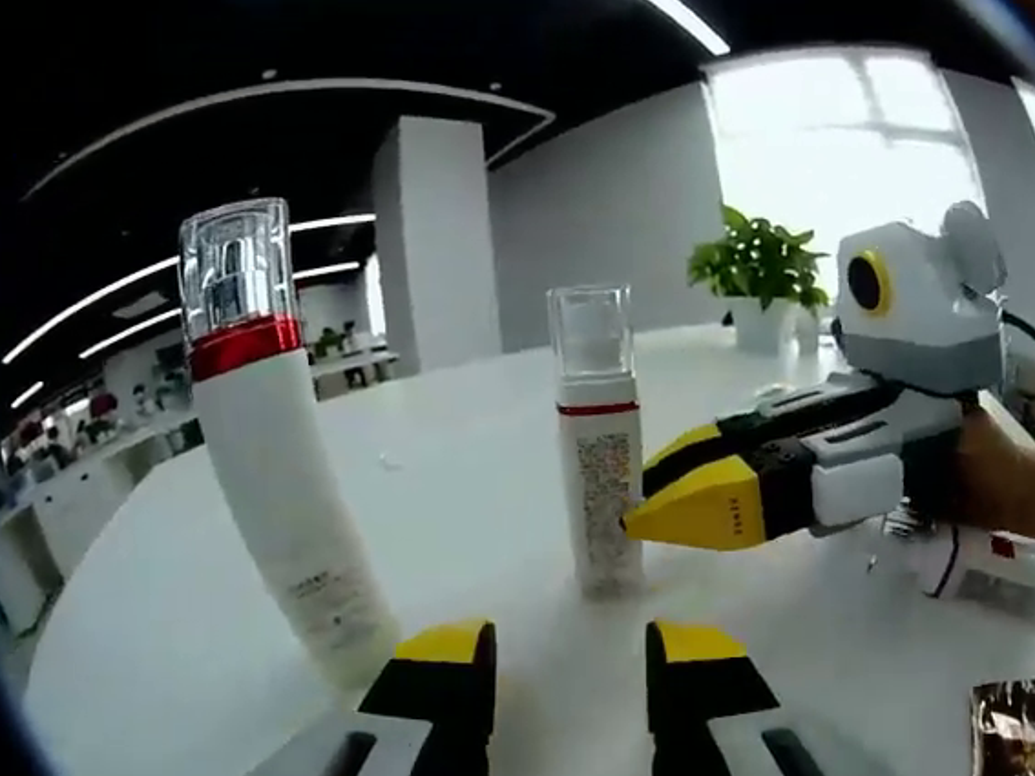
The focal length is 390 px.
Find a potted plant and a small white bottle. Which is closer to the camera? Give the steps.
Potted plant: at (763, 271), depth ≈ 74.8 cm
Small white bottle: at (595, 470), depth ≈ 13.5 cm
Depths: 13.5 < 74.8
Answer: small white bottle
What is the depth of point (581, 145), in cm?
246.2
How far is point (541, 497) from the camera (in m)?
0.25
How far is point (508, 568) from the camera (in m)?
0.18
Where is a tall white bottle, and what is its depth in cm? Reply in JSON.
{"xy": [278, 479], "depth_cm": 8.6}
